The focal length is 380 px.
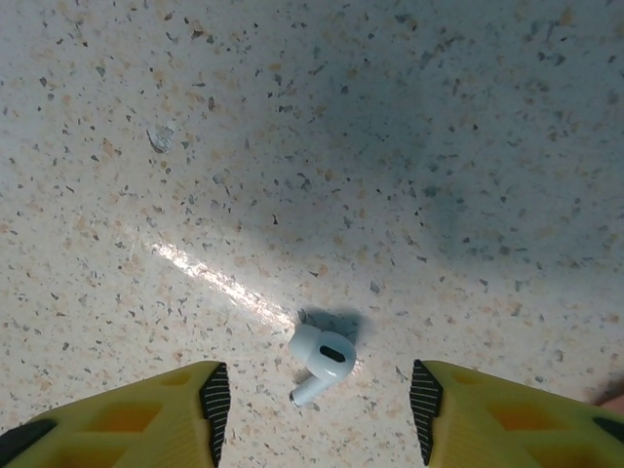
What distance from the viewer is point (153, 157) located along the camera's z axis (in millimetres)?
119

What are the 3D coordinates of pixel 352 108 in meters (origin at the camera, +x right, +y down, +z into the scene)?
(0.011, -0.036, 0.107)

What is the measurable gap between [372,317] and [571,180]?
0.232 feet

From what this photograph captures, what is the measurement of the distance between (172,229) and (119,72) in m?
0.050

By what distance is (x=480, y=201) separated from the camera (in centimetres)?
11.1

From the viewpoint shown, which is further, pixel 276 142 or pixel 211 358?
pixel 211 358

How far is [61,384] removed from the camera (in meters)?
0.155

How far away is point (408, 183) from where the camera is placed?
112mm

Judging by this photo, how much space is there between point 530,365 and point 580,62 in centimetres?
9.1

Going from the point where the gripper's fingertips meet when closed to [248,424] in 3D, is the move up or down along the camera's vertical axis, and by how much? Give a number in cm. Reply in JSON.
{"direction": "down", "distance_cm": 3.9}

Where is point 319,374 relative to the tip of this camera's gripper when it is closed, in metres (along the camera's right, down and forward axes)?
(0.001, 0.011, 0.033)

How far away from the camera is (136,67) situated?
0.111 metres

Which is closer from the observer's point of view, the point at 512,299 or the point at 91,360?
the point at 512,299

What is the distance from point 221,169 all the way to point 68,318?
8.7 cm

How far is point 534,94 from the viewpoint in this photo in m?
0.100

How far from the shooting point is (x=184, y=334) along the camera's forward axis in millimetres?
139

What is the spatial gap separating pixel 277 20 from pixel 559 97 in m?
0.078

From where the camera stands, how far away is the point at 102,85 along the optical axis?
0.114 metres

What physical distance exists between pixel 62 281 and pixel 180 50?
9.3 cm

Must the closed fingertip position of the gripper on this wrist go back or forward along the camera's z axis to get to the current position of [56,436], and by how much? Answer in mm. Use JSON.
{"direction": "back", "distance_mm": 35}

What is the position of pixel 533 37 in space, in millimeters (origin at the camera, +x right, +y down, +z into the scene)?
(56, -51, 96)

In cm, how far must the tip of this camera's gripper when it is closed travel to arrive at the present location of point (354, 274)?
3.9

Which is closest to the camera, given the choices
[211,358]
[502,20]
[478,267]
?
[502,20]

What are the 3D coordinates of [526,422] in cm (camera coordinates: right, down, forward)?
(3.9, 3.4, 6.9)

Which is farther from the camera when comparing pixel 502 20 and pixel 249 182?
pixel 249 182

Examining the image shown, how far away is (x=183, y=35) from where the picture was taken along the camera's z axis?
107 mm

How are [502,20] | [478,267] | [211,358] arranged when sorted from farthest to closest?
[211,358] → [478,267] → [502,20]
